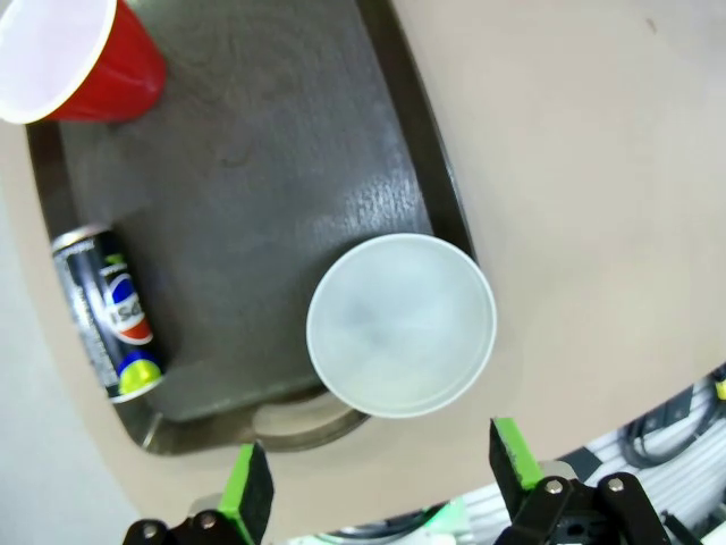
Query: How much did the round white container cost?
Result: I can't tell its price from a photo.
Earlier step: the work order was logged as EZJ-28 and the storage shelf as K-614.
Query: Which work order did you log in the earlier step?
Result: The work order was EZJ-28.
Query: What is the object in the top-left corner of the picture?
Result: A red cup
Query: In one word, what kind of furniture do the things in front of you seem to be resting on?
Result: Table
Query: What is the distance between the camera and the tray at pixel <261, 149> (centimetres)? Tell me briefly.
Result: Around 26.9 centimeters.
